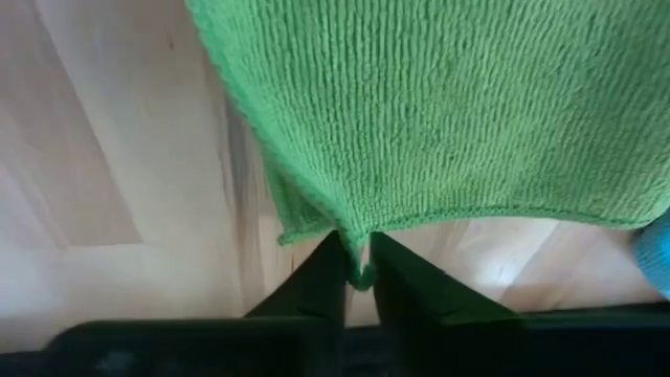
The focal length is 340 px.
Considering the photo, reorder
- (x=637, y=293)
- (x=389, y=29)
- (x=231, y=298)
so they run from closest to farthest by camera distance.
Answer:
(x=389, y=29), (x=231, y=298), (x=637, y=293)

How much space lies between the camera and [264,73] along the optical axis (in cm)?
8.5

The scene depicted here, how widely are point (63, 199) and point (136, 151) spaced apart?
0.03 m

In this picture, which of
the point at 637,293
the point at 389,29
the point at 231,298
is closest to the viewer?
the point at 389,29

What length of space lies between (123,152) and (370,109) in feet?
0.24

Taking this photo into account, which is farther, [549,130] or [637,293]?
[637,293]

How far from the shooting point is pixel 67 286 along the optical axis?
0.459ft

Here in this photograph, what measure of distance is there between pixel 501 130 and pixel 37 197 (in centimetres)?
14.7

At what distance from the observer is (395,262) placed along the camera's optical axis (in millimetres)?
82

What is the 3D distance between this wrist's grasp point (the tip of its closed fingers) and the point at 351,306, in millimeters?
82

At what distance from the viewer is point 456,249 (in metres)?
0.15

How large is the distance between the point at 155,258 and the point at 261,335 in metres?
0.12

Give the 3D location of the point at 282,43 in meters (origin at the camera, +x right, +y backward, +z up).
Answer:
(-0.012, -0.082, 0.035)

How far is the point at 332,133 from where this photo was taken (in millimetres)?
96

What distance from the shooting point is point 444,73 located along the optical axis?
8.9 cm

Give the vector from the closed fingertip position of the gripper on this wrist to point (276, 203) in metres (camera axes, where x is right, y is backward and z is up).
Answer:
(-0.029, -0.003, 0.013)

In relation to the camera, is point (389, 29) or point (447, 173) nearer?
point (389, 29)

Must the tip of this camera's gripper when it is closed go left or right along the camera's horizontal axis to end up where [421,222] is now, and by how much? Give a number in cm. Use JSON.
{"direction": "right", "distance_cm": 2.0}

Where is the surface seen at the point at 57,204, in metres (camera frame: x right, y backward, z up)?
(-0.091, -0.111, -0.005)

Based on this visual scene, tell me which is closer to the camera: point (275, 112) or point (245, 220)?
point (275, 112)

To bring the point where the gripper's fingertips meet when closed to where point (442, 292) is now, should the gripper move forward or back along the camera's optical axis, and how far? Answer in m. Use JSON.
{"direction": "back", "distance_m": 0.042}

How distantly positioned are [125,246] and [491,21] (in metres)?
0.14

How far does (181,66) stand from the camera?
87 mm

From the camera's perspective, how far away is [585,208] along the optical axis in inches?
4.74

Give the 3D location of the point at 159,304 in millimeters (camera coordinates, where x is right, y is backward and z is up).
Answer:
(-81, -157, -54)

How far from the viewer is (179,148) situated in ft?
0.34

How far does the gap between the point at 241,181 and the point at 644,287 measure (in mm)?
244
